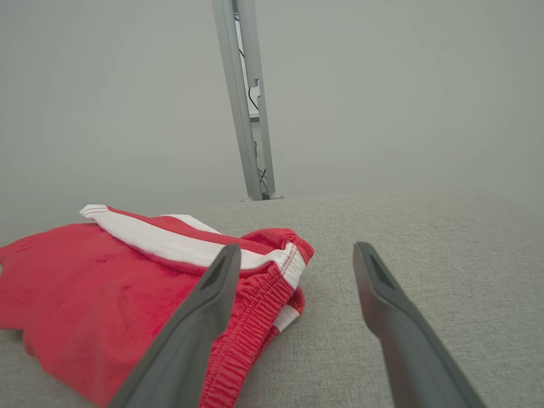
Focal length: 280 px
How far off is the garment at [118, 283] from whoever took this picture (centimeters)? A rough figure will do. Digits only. 20
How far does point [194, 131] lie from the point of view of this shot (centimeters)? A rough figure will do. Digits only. 65
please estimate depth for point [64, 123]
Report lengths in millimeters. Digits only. 640
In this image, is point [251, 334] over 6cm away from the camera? Yes.
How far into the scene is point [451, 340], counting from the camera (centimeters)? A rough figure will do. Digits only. 17
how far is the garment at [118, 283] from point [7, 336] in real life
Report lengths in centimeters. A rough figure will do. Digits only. 10
